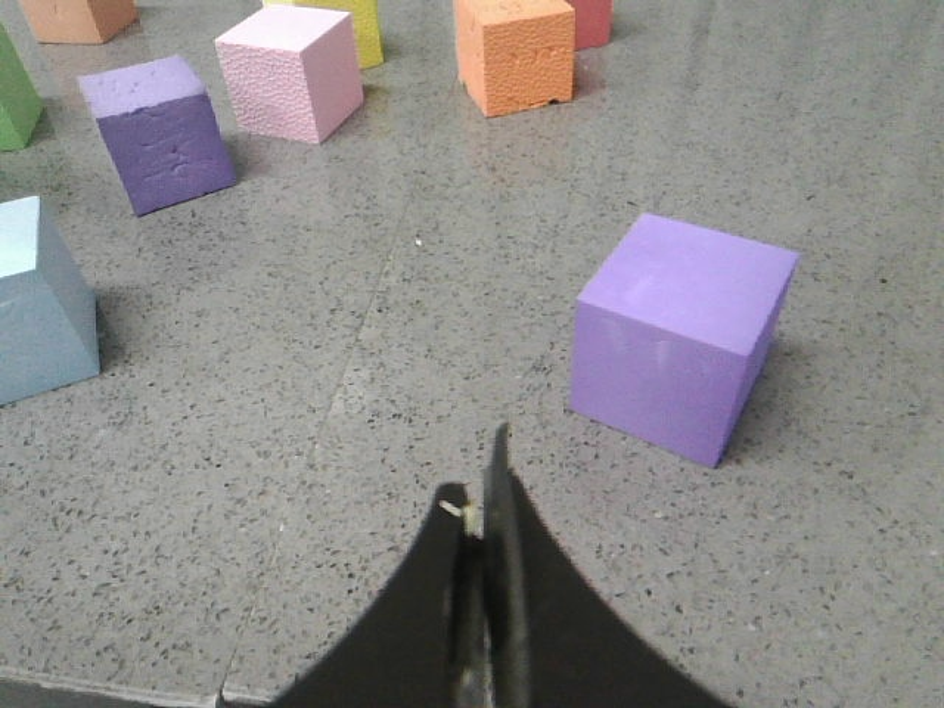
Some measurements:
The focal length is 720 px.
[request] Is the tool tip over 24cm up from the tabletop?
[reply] Nope.
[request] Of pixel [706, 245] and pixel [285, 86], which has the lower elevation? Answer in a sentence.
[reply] Of pixel [706, 245] and pixel [285, 86], pixel [285, 86] is lower.
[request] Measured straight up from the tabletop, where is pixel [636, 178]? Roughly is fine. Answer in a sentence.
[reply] Pixel [636, 178] is 0cm above the tabletop.
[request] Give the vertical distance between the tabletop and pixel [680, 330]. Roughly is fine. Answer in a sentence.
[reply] Pixel [680, 330] is 6cm above the tabletop.
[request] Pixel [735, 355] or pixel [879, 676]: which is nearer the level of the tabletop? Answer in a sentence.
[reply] Of pixel [735, 355] and pixel [879, 676], pixel [879, 676] is lower.
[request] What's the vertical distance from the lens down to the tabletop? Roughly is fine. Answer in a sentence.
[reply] The camera is 23cm above the tabletop.
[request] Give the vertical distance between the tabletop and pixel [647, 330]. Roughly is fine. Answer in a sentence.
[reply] Relative to the tabletop, the height of pixel [647, 330] is 6cm.
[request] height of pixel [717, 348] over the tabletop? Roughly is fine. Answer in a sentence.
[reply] Relative to the tabletop, the height of pixel [717, 348] is 6cm.
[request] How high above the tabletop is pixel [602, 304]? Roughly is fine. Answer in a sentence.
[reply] Measured up from the tabletop, pixel [602, 304] is at 6cm.
